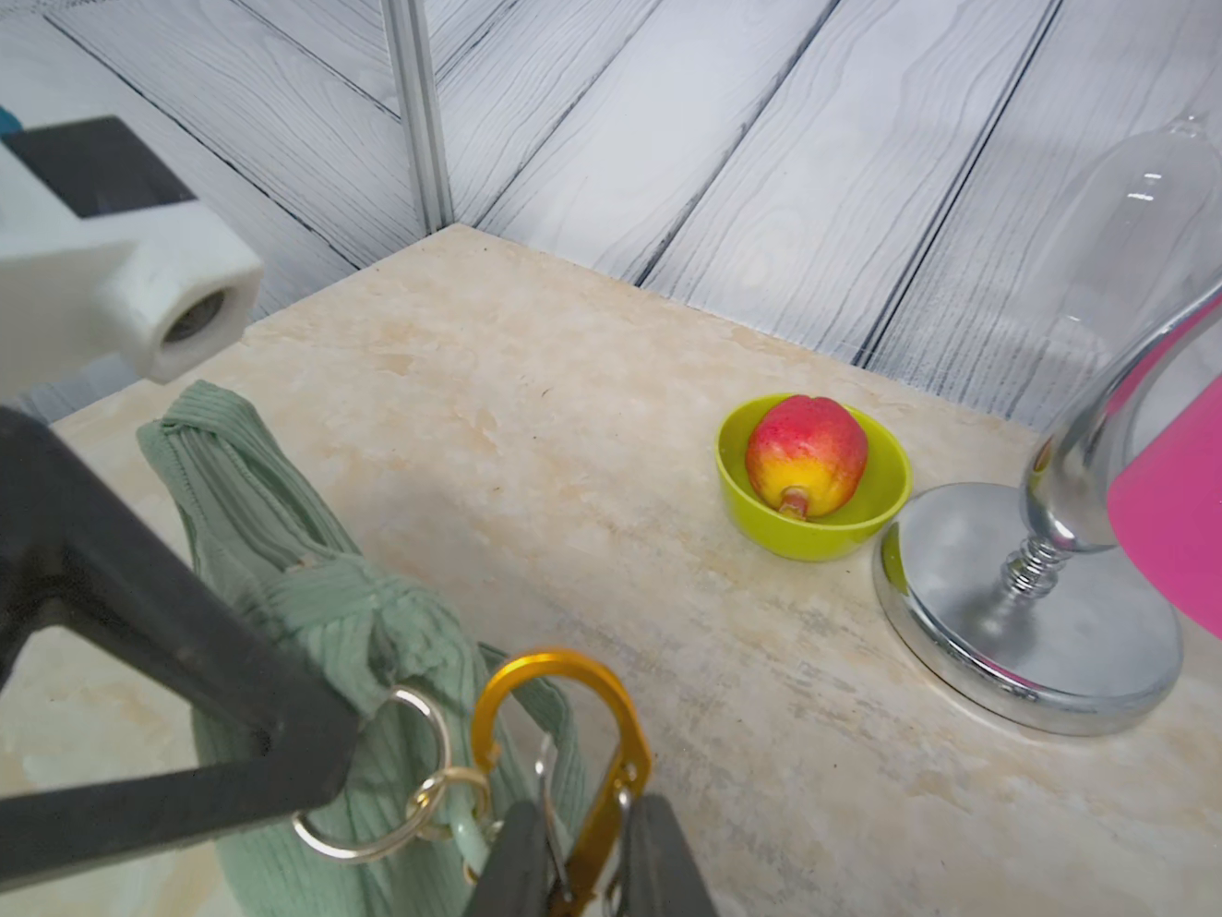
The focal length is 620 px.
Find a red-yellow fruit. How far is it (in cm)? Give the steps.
Pixel: (805, 448)
Opposite edges: (763, 501), (850, 413)
Span in pixels = sqrt((850 - 763)**2 + (501 - 413)**2) = 124 px
Physical span ~ 6.6 cm
Distance from the camera = focal length * physical span / span in pixels = 620 * 6.6 / 124 = 33.0 cm
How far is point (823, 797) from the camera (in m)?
0.277
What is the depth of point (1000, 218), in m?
0.416
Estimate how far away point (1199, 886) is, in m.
0.253
